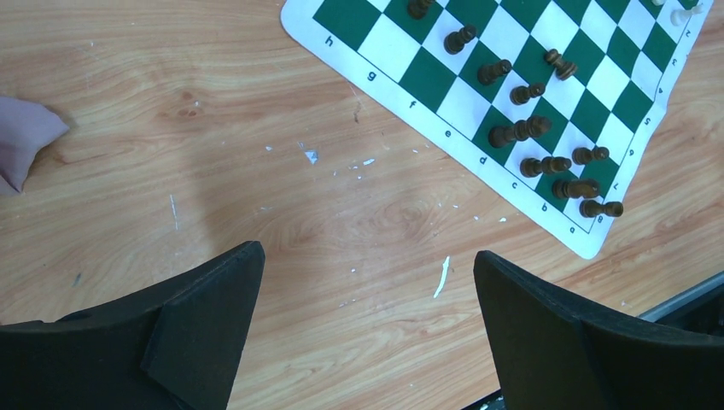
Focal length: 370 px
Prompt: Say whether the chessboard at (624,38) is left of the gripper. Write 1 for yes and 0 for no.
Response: 0

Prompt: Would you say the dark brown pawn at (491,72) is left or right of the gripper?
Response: Right.

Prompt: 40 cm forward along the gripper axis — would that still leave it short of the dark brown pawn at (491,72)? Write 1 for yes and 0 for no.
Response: 0

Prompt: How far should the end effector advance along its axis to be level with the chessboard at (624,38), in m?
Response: 0.267 m.

